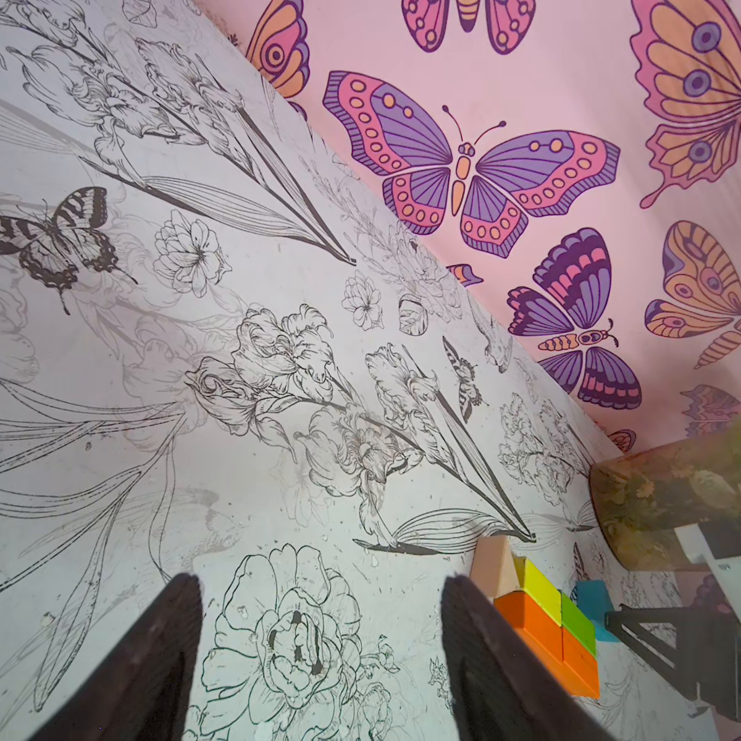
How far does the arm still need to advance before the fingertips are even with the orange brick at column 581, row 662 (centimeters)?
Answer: 15.2 centimeters
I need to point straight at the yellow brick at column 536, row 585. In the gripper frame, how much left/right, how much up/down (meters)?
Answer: Right by 0.186 meters / down by 0.241 meters
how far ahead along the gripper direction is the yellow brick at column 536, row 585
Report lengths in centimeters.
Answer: 18.2 centimeters
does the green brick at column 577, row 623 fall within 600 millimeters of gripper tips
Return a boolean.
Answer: True
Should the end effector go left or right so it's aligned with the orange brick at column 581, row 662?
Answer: Right
